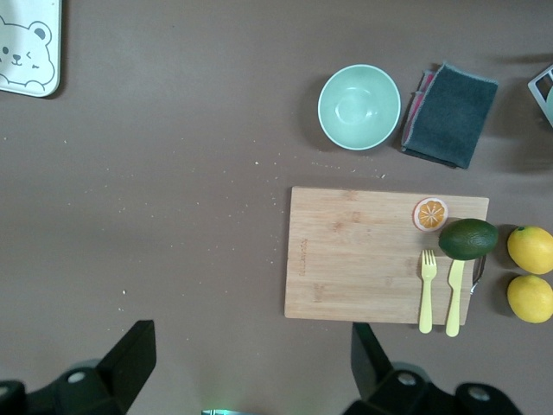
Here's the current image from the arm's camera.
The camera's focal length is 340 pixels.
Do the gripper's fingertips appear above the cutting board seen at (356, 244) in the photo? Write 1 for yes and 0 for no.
0.
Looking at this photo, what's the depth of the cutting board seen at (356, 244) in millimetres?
568 millimetres.
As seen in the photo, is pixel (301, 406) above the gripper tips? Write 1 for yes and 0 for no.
0.
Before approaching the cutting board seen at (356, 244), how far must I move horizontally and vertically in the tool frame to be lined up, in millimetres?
147 millimetres right and 47 millimetres down.
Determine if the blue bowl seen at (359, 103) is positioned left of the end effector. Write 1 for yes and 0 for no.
0
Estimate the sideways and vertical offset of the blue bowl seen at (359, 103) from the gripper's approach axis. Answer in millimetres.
140 millimetres right and 181 millimetres up.
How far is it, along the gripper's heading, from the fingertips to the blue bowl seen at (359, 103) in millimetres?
375 millimetres.
